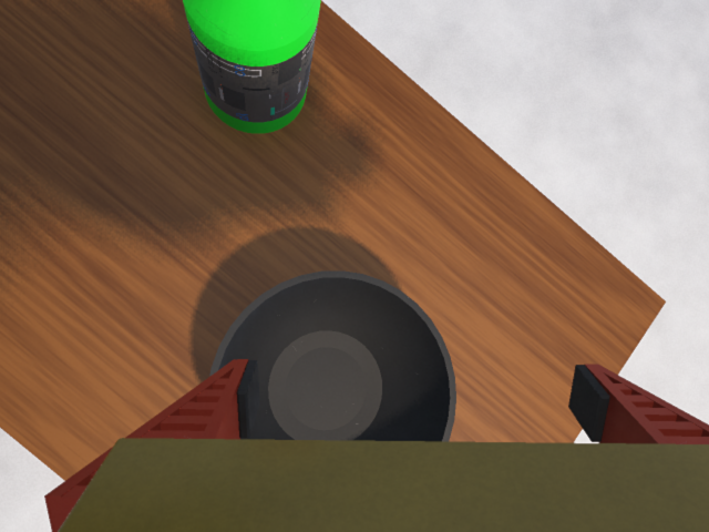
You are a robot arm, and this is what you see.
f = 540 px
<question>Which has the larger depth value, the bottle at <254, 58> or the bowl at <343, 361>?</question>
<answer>bowl</answer>
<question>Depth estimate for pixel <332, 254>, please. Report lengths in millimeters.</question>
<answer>285</answer>
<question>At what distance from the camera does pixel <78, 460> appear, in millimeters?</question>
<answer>251</answer>
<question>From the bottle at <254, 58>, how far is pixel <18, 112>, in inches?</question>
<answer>5.5</answer>
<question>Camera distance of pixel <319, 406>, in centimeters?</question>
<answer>26.8</answer>
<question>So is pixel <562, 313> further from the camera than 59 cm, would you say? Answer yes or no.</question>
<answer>No</answer>
